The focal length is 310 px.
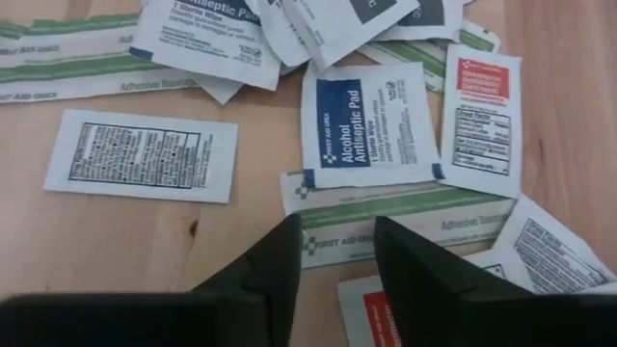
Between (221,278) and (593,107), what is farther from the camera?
(593,107)

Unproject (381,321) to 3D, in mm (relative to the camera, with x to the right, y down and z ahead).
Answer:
(22, 45, 94)

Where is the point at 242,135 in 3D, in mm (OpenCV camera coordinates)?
(-22, -13, 104)

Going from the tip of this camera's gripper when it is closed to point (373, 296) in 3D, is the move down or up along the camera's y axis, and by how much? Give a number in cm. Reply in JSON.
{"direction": "down", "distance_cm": 1.9}

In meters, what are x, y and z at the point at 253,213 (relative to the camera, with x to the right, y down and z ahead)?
(-0.018, 0.012, 0.099)

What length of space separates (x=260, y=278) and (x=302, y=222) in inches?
1.44

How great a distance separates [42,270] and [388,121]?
116 mm

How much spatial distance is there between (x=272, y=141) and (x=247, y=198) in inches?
0.80

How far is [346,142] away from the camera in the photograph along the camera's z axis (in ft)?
0.34

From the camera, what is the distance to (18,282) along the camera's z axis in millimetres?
89

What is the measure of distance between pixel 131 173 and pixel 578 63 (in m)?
0.17

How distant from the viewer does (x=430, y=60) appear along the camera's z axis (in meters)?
0.12

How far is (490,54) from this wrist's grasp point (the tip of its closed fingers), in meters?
0.09

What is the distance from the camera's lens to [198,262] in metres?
0.10

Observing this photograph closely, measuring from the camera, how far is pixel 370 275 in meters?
0.10

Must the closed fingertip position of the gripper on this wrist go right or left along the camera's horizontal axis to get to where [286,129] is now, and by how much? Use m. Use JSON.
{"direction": "left", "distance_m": 0.018}

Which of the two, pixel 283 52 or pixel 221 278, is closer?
pixel 221 278

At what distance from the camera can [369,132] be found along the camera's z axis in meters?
0.11

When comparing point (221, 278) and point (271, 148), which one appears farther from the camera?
point (271, 148)

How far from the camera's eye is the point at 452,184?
10.4 centimetres

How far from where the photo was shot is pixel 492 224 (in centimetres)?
10.3

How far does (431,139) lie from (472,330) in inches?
2.69

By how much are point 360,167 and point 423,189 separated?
2.2 cm

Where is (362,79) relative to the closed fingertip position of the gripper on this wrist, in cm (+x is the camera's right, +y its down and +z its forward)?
(0.8, -5.2, 0.2)

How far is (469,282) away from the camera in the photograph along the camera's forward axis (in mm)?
62
